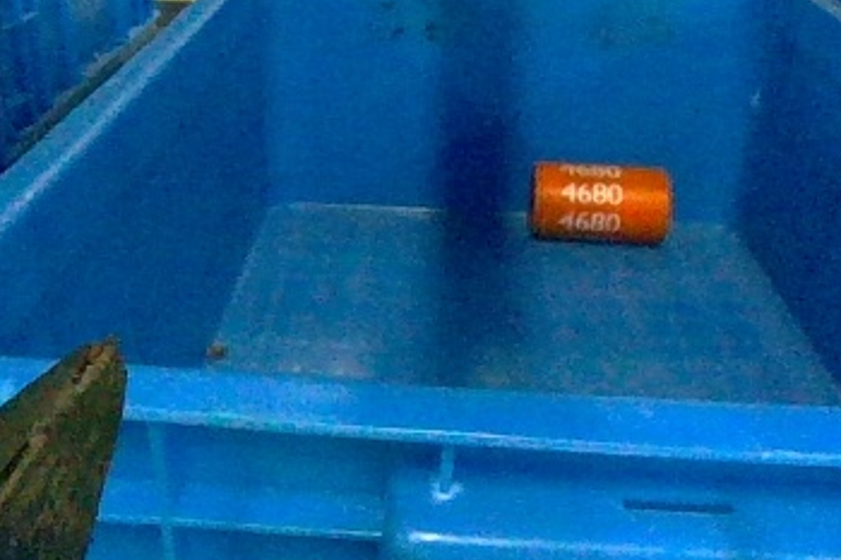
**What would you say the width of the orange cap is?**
45mm.

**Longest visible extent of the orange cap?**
82mm.

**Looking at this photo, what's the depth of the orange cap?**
561mm.

